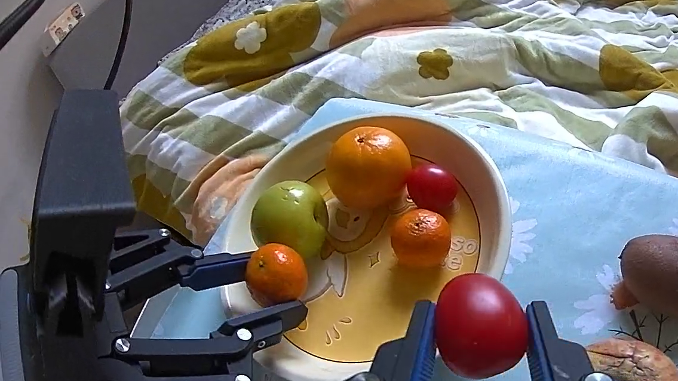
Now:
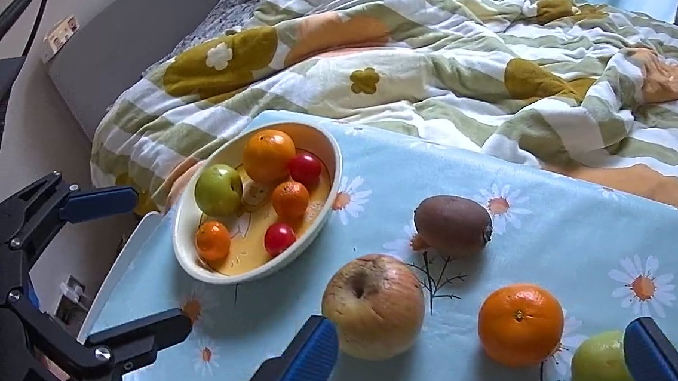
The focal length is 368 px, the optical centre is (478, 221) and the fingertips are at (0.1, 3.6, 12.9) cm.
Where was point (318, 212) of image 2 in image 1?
[467, 255]
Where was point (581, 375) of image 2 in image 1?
out of view
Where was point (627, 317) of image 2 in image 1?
out of view
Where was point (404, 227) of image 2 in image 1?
[596, 276]
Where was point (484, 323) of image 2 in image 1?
out of view
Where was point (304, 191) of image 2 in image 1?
[445, 226]
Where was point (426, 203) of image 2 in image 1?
[638, 246]
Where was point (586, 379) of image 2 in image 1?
out of view
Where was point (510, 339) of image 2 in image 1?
out of view
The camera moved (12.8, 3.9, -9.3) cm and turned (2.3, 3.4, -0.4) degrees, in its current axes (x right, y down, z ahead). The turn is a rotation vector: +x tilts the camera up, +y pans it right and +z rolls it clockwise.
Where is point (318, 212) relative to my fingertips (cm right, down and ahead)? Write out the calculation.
Same point in image 1: (467, 255)
Lens distortion: too large to triangulate
Depth by eye ≈ 32.3 cm
Right of the camera ≈ -15.1 cm
Down from the camera ≈ -0.8 cm
From the fingertips = (right, down, depth) - fingertips = (-15.1, -0.8, 32.3) - (0.1, 3.6, 12.9) = (-15.2, -4.4, 19.4) cm
Between the fingers? no
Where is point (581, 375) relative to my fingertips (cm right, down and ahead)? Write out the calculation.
Same point in image 1: out of view, so can't triangulate
Depth by eye ≈ 21.5 cm
Right of the camera ≈ 6.6 cm
Down from the camera ≈ 9.9 cm
From the fingertips = (right, down, depth) - fingertips = (6.6, 9.9, 21.5) - (0.1, 3.6, 12.9) = (6.5, 6.3, 8.6) cm
Between the fingers? no
